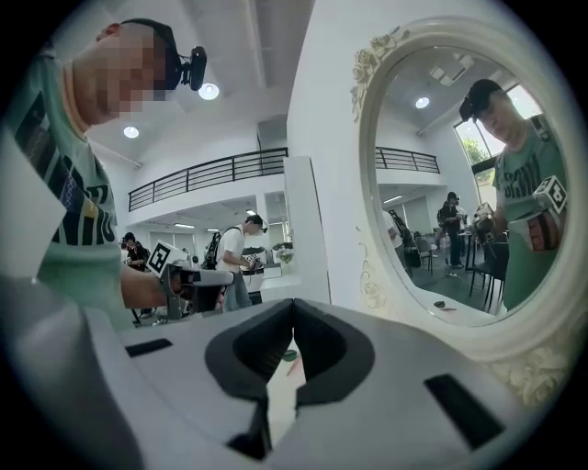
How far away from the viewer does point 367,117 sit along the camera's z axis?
306mm

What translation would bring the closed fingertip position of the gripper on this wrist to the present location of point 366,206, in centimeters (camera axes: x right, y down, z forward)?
(23.3, -14.0, 30.1)

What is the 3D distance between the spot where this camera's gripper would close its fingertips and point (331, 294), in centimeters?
117.9

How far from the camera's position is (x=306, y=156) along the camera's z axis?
1202 mm

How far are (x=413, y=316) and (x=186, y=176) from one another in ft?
16.442

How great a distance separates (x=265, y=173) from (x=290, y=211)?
109.09 inches

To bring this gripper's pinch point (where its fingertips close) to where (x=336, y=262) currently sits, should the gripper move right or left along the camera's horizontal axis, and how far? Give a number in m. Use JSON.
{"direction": "right", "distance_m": 0.275}

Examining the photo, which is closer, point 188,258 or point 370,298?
point 188,258

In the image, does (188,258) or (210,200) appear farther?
(210,200)

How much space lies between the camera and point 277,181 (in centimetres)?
340.0

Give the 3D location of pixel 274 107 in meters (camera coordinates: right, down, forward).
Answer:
(-0.643, -3.907, 3.402)

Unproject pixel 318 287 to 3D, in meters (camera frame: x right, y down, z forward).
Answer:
(0.205, 0.478, 1.161)

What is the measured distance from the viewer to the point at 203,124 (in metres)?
3.280

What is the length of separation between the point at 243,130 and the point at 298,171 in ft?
12.225

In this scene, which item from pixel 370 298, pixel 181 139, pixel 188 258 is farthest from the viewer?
pixel 181 139

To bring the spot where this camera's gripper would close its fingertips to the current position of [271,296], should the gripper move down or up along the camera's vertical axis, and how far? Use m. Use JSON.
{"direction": "down", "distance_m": 0.514}

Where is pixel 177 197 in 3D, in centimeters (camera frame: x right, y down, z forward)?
(-347.0, -105.9, 331.9)

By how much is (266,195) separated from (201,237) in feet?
10.706

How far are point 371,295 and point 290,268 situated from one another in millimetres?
1170

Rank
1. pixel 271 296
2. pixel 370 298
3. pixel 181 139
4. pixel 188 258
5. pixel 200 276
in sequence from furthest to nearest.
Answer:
pixel 181 139
pixel 271 296
pixel 370 298
pixel 188 258
pixel 200 276

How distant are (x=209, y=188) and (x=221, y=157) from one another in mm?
983

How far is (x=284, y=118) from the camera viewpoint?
3.566m

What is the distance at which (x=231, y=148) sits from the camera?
3426mm

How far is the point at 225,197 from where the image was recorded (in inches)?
132.37

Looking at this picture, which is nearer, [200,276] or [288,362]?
[200,276]

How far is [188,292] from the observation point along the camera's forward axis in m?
0.217

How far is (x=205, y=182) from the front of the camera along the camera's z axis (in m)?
3.363
